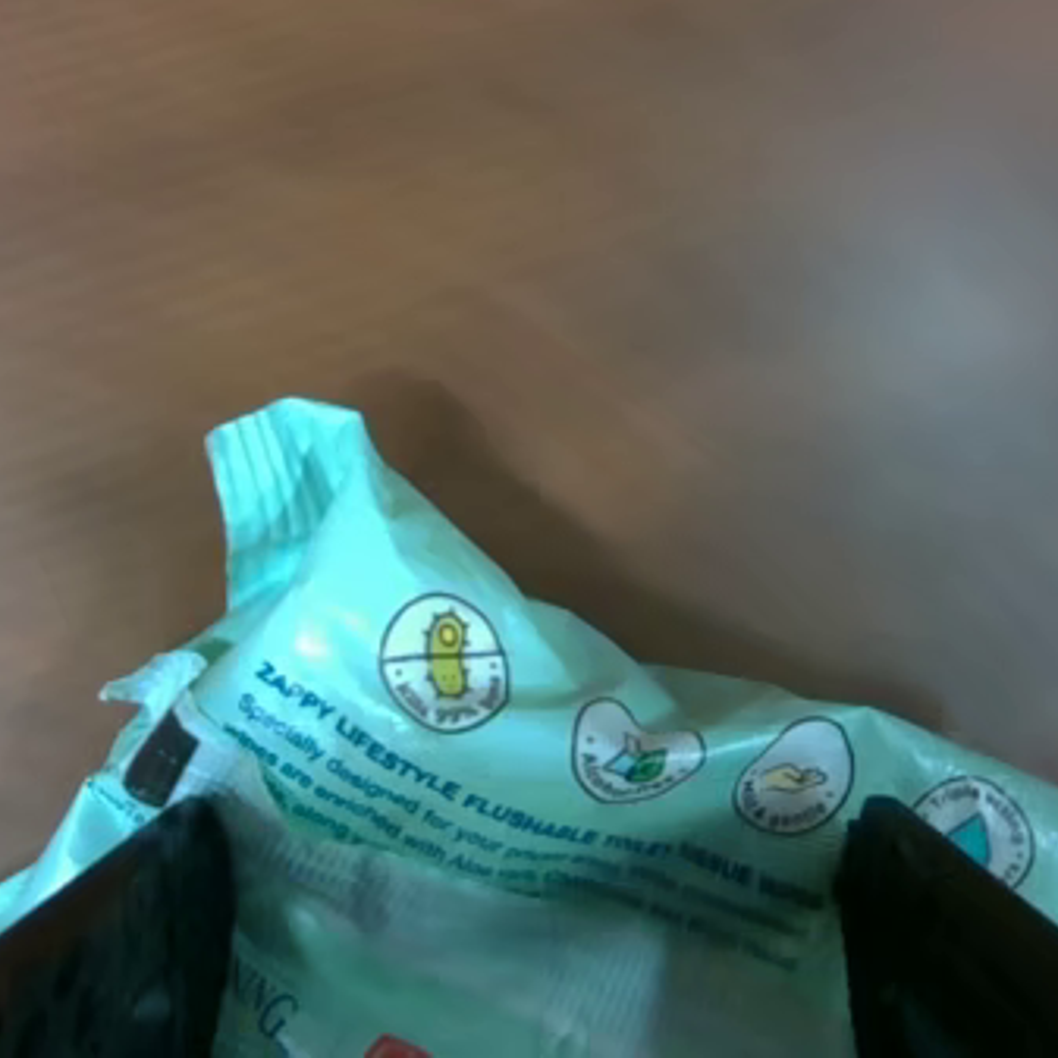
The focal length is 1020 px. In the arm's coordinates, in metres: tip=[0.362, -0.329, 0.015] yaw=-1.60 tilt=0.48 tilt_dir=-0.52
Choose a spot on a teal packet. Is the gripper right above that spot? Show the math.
Teal packet: at (535, 817)
Where the gripper would land: (532, 857)
Error right in the image ≈ 0.000 m
Error up in the image ≈ 0.005 m
Image right, in the arm's axes = (cos(yaw), sin(yaw)) = (cos(-1.60), sin(-1.60)) = (-0.029, -1.000)
Image up, in the arm's axes = (-sin(yaw), cos(yaw)) = (1.000, -0.029)
Move = error right * image right + error up * image up = 0.000 * (-0.029, -1.000) + 0.005 * (1.000, -0.029) = (0.005, 0.000) m
Goal = tip + move = (0.362, -0.329) + (0.005, 0.000) = (0.367, -0.329) m
Length of the move = sqrt(0.005^2 + 0.000^2) = 0.005 m
Lined up (within 0.02 m)? 0.005 < 0.02, so yes
